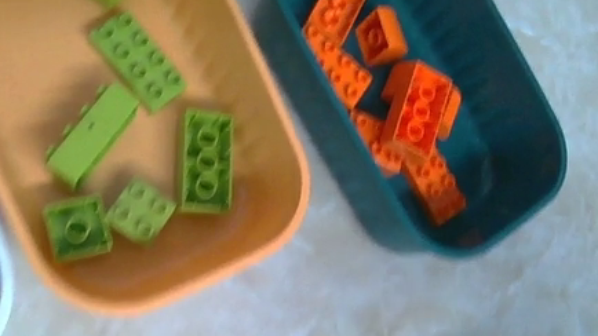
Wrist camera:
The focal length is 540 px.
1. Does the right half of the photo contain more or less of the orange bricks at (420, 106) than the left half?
more
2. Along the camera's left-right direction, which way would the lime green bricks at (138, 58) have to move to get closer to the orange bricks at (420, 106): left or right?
right
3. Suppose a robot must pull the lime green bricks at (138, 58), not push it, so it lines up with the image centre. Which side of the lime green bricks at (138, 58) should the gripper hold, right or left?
right
